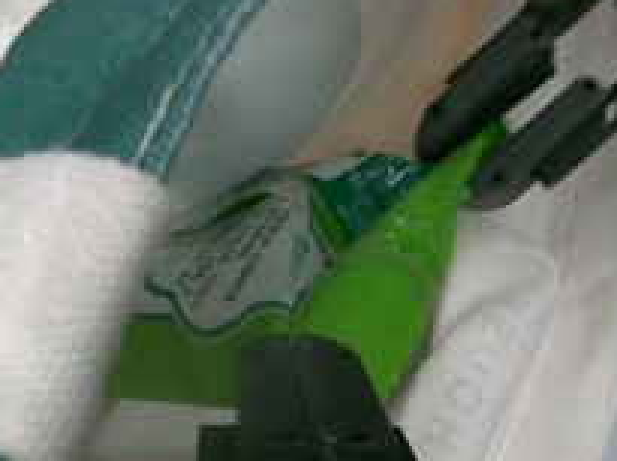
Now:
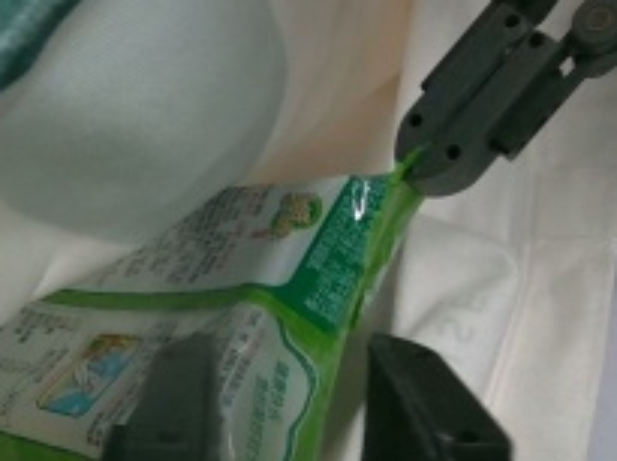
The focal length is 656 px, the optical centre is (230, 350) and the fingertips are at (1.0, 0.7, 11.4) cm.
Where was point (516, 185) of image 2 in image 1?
[557, 196]
